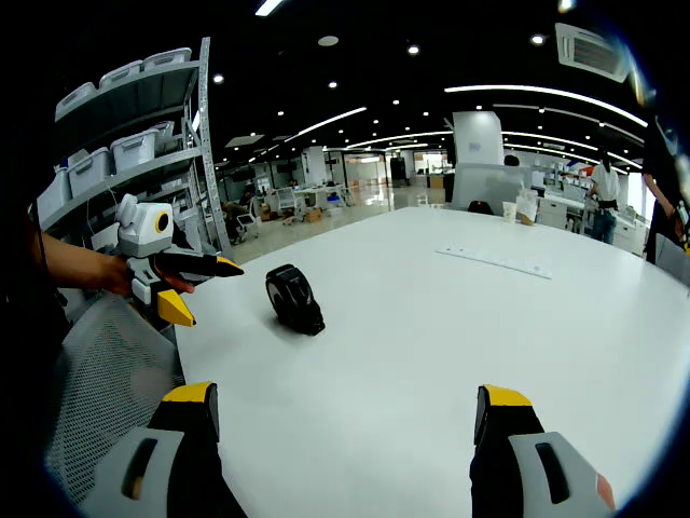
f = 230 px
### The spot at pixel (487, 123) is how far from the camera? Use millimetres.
3513 millimetres

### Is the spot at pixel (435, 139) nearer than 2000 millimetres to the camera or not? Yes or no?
no

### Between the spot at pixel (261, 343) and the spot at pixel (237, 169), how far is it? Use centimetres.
572.5 centimetres

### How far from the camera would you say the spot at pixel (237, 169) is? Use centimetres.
467.4 centimetres

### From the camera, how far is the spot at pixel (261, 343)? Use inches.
11.8 inches

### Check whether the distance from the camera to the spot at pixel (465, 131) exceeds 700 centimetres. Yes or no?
no

